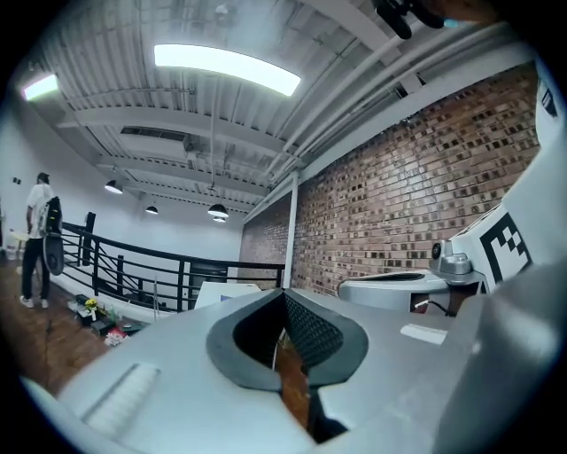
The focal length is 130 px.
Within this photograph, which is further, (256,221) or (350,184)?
(256,221)

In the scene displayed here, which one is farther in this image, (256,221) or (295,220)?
(256,221)

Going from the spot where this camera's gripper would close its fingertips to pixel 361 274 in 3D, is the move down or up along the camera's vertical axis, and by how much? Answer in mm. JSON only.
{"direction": "down", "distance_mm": 392}

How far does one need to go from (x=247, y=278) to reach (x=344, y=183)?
71.08 inches

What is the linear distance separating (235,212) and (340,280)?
5.889 metres

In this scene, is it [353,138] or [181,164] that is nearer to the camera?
[353,138]

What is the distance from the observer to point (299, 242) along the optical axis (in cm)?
202.9

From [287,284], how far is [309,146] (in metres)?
1.971

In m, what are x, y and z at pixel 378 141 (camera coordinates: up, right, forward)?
(0.815, 0.938, 1.032)

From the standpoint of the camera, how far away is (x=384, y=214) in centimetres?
95.6

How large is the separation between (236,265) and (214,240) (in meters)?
4.610

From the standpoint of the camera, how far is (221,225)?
19.324ft

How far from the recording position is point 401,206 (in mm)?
826

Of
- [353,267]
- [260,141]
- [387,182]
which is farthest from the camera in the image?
[260,141]

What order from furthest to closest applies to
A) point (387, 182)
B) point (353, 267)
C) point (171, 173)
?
point (171, 173)
point (353, 267)
point (387, 182)

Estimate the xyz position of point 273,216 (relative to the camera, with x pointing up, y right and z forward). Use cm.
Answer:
(18.1, -25.1, 328.9)

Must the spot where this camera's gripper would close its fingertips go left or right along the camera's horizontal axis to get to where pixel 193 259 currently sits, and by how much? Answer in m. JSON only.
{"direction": "left", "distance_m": 1.187}

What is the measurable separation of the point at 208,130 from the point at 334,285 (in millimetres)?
2533

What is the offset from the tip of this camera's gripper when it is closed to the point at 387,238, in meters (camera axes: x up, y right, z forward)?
(-0.057, 0.813, 0.790)

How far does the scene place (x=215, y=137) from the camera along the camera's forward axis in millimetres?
1662

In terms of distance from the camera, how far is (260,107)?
1.479m

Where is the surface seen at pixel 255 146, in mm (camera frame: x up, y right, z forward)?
(1187, -426, 1867)

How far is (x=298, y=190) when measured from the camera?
7.785 feet

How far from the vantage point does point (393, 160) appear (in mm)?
897

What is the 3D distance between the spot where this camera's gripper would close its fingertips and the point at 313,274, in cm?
166.5

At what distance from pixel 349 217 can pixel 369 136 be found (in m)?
0.906

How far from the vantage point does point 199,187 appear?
4251mm
